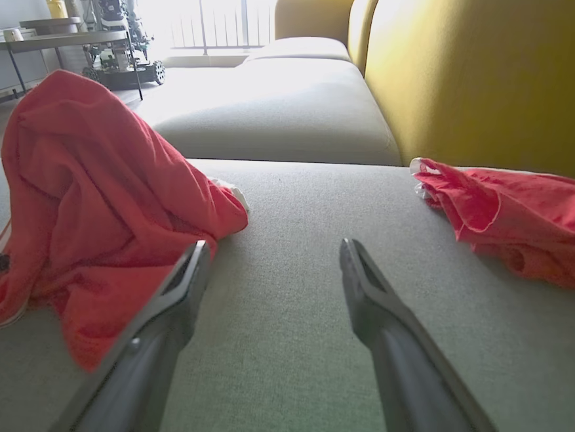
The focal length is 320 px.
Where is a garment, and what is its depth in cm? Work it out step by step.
Pixel: (98, 209)
Edge pixels: (7, 322), (158, 133)
Size in the image = √((158 − 7)² + (322 − 133)²) = 242 px
Real size ≈ 16.7 cm
Distance = focal length × real size / size in the image = 320 × 16.7 / 242 = 22.1 cm
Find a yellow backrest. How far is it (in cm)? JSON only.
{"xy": [505, 57], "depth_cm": 46.4}
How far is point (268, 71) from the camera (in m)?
1.17
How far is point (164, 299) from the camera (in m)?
0.08
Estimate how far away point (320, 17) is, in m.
2.50
